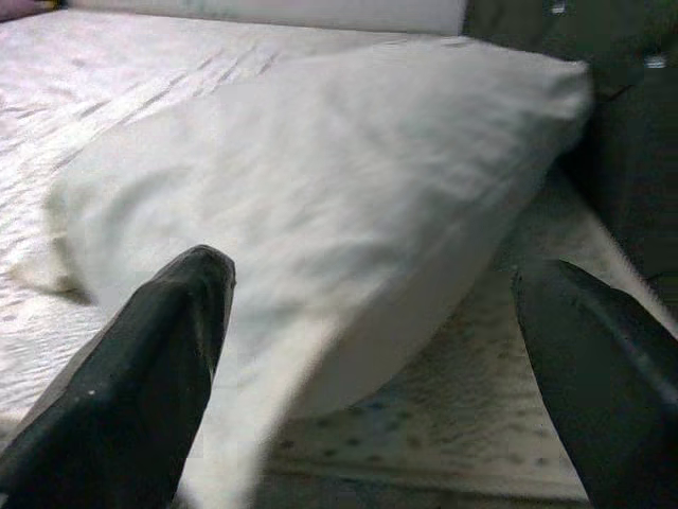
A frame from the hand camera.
Prompt: Camera distance of point 641,386? (in cm) Return JSON.
Response: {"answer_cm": 6.2}

Prompt: For this image, determine the depth of point 217,44. (in cm) Return JSON.
Response: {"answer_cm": 108.9}

Prompt: Given point 561,299 and point 532,228, return the one closer to the camera. Return JSON.
Response: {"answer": "point 561,299"}

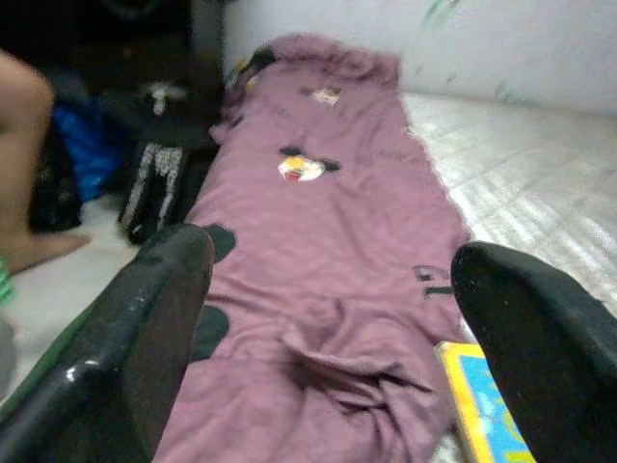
Prompt: Camera distance of point 169,444? (in cm) Return JSON.
Response: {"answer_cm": 26.4}

Prompt: For this image, determine the depth of point 583,291. (in cm) Return JSON.
Response: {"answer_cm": 6.8}

Prompt: Given point 296,397 and point 242,86, return the one closer to the camera. Return JSON.
Response: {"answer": "point 296,397"}

